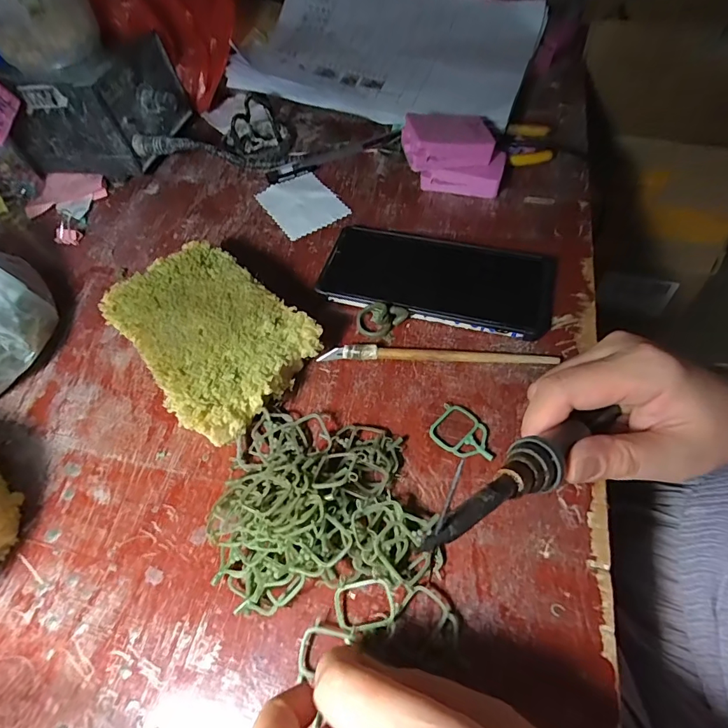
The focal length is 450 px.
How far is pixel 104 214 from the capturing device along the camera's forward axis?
16.40 inches

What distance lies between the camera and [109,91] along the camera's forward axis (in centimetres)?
38.4

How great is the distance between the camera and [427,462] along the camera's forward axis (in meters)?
0.262

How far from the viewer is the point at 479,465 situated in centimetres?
25.7

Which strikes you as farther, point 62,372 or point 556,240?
point 556,240

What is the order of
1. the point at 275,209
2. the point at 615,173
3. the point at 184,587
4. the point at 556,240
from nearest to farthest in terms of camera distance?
the point at 184,587 → the point at 556,240 → the point at 275,209 → the point at 615,173

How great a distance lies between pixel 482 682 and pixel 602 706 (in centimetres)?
5.1

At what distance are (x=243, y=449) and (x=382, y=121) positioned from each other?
0.366 metres

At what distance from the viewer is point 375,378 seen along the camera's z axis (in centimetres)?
29.7

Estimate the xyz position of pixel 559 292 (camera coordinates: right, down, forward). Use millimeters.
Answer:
(142, -52, 323)

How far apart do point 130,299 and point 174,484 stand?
0.414 feet

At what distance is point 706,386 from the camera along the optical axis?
20.7 cm

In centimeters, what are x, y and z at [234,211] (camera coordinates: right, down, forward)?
(-11.9, -14.0, 40.9)

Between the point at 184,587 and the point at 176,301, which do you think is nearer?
the point at 184,587

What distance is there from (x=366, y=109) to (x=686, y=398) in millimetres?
399

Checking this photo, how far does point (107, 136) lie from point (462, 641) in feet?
1.549

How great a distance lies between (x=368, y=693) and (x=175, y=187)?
44.7cm

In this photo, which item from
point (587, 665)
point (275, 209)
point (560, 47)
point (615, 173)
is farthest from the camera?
point (615, 173)

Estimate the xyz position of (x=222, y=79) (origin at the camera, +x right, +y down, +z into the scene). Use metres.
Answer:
(-0.157, -0.316, 0.494)

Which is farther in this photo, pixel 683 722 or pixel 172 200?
pixel 172 200

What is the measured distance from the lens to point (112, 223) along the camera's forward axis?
16.05 inches

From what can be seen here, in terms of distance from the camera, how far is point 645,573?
11.66 inches

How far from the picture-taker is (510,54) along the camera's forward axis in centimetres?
50.6
